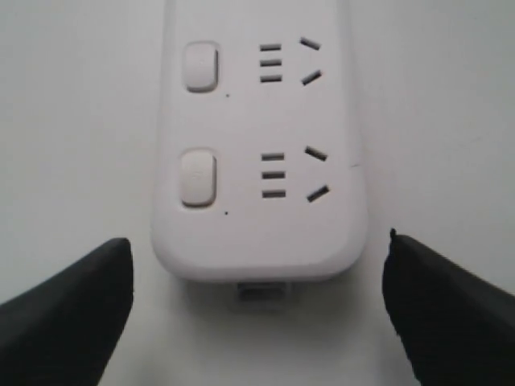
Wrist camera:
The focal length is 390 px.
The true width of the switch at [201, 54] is 0.5 inches.
